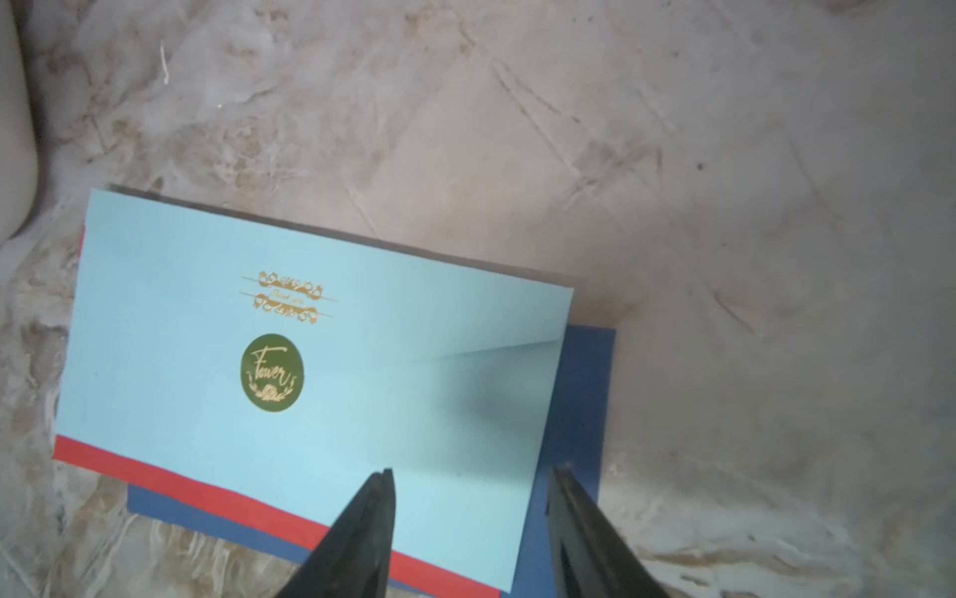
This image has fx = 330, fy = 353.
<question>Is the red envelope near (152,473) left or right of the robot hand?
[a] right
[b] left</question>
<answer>b</answer>
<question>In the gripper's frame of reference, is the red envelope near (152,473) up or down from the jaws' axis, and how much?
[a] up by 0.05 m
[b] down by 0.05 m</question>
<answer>b</answer>
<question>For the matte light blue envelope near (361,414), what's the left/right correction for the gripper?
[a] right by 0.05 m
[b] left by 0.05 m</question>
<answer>b</answer>
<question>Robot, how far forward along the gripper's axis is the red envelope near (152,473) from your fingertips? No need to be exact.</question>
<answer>0.04 m</answer>
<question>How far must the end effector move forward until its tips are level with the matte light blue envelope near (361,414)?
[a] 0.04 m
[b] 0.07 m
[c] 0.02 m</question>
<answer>a</answer>
